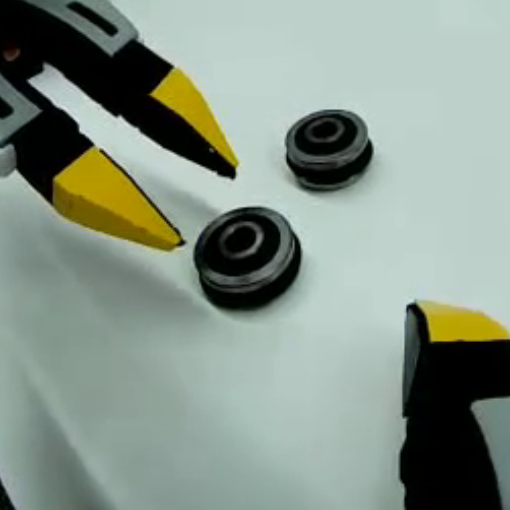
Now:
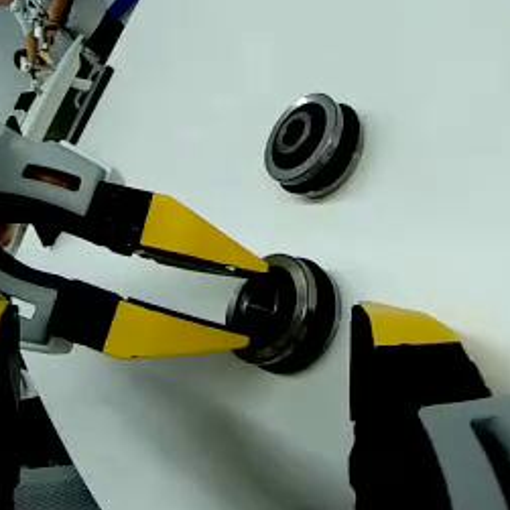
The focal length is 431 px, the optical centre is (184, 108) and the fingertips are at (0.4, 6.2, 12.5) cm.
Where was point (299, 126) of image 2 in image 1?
[331, 129]
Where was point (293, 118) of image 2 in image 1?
[330, 120]
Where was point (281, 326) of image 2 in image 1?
[245, 267]
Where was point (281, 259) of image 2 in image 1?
[278, 218]
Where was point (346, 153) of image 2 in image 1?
[353, 170]
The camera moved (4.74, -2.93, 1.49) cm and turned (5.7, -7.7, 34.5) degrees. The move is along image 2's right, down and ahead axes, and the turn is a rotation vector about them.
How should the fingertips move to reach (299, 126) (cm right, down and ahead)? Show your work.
In image 1: (331, 129)
Lens distortion: small
Without the rotation = (331, 129) rotated by (-5.7, 7.7, -34.5) degrees = (393, 62)
Shift in x = 393 − 299 = 94 px
Pixels from centre = 393 − 184 = 209 px
Depth = (focal length × move right − pixels from centre × move ahead) / shift = (431 × 4.74 − 209 × 1.49) / 94 = (2042.94 − 311.41) / 94 = 1731.53 / 94 = 18.4 cm
Right of the camera = (x − centre x) × depth / focal length = (299 − 184) × 18.4 / 431 = 4.9 cm
Down from the camera = (y − centre y) × depth / focal length = (126 − 108) × 18.4 / 431 = 0.8 cm
Offset = (right, down, depth) − fingertips = (4.9, 0.8, 18.4) − (0.4, 6.2, 12.5) = (4.5, -5.4, 5.9) cm
Between the fingers? no
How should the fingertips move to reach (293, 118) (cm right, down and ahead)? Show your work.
In image 1: (330, 120)
Lens distortion: small
Without the rotation = (330, 120) rotated by (-5.7, 7.7, -34.5) degrees = (387, 55)
Shift in x = 387 − 293 = 94 px
Pixels from centre = 387 − 184 = 203 px
Depth = (focal length × move right − pixels from centre × move ahead) / shift = (431 × 4.74 − 203 × 1.49) / 94 = (2042.94 − 302.47) / 94 = 1740.47 / 94 = 18.5 cm
Right of the camera = (x − centre x) × depth / focal length = (293 − 184) × 18.5 / 431 = 4.7 cm
Down from the camera = (y − centre y) × depth / focal length = (118 − 108) × 18.5 / 431 = 0.4 cm
Offset = (right, down, depth) − fingertips = (4.7, 0.4, 18.5) − (0.4, 6.2, 12.5) = (4.3, -5.8, 6.0) cm
Between the fingers? no
